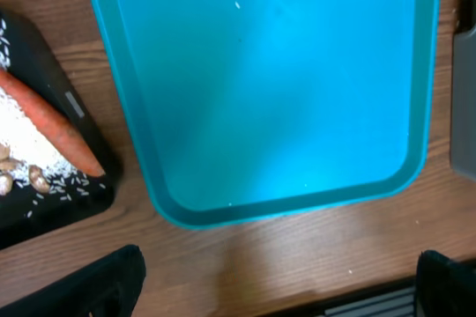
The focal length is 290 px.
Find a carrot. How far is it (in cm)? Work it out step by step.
Position in the image: (52, 123)
Edges: (40, 131), (58, 113)
Span in pixels = sqrt((58 - 40)^2 + (131 - 113)^2) = 25 px
True span: about 2.1 cm
Depth = focal length * true span / span in pixels = 290 * 2.1 / 25 = 24.4 cm
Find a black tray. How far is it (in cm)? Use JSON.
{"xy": [34, 67], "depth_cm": 24.6}
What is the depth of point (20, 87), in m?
0.24
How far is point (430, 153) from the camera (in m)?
0.34
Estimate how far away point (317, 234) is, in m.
0.36
